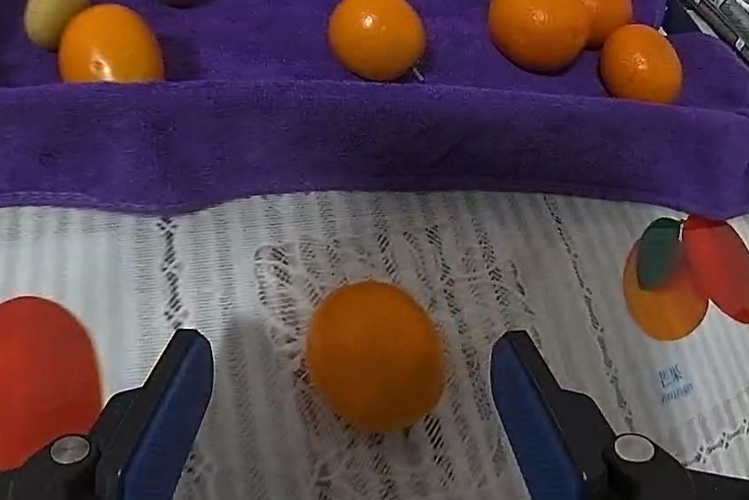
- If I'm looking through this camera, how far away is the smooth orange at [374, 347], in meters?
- 0.117 meters, roughly.
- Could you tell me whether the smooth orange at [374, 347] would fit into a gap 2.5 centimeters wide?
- No
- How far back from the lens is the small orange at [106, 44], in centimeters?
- Somewhere near 14.4 centimeters.
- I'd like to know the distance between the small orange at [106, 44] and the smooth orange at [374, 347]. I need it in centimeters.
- Just about 11.2 centimeters.
